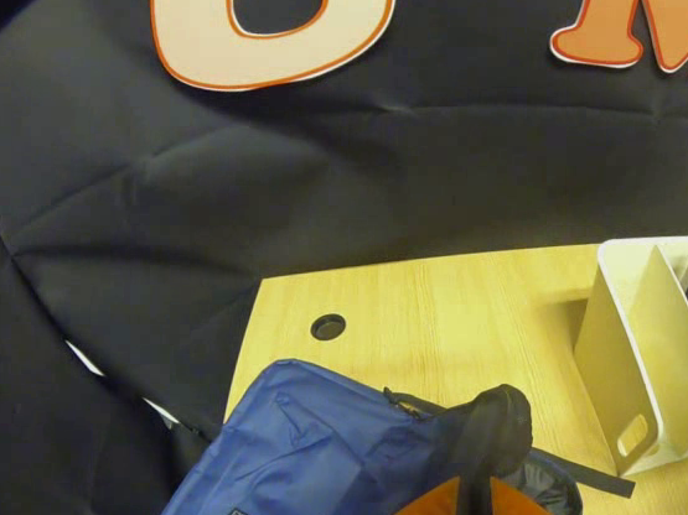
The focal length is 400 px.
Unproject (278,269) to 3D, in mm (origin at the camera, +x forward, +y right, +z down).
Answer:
(761, -127, 22)

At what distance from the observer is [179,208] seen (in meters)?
0.603

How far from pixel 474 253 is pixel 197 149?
1.672ft

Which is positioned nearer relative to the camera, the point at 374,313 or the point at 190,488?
the point at 190,488

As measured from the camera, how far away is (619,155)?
478mm

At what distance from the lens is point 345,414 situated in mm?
365

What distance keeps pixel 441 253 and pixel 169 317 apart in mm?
551

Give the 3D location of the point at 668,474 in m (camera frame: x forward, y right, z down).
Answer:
(0.274, 0.362, 0.280)

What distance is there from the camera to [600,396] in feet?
1.240

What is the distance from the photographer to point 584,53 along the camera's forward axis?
36.4 centimetres

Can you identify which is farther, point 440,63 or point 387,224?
point 387,224

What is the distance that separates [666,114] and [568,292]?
0.373 meters

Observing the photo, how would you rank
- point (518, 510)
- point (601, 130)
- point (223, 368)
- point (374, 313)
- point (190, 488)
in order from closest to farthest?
point (518, 510), point (190, 488), point (601, 130), point (374, 313), point (223, 368)

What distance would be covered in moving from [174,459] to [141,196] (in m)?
0.671

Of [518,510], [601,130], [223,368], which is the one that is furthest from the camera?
[223,368]

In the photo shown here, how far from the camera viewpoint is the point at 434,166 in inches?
21.45

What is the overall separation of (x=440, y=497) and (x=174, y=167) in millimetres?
582

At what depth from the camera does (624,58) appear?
1.159 feet

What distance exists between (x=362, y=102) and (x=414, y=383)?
0.427 meters

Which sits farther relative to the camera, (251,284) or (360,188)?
(251,284)

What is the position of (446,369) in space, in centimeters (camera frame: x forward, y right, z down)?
(51.4, 13.9, 17.6)

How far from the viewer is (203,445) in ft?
2.858

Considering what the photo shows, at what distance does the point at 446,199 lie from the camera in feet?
1.955
